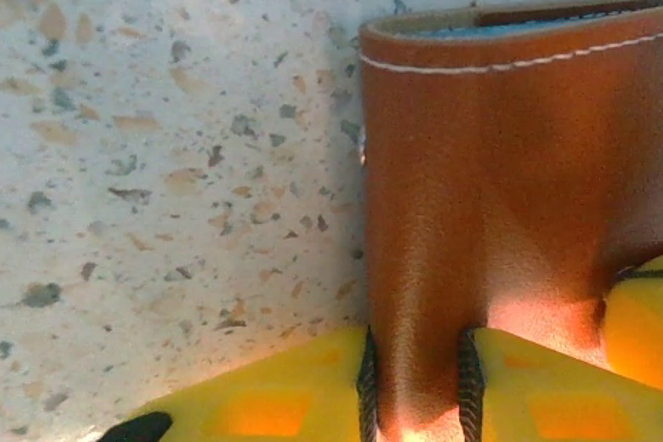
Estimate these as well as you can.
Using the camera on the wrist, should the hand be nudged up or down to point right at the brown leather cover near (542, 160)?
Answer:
up
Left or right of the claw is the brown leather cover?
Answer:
right
